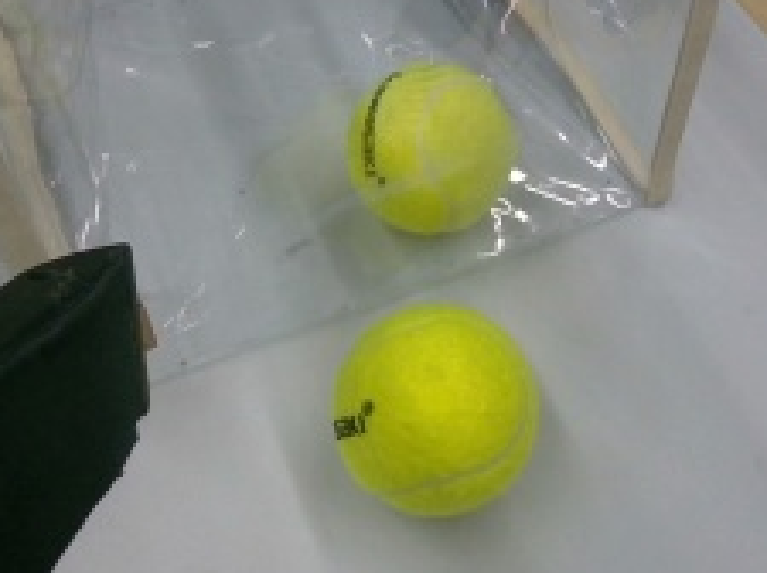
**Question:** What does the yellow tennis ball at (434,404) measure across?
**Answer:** 2.4 inches

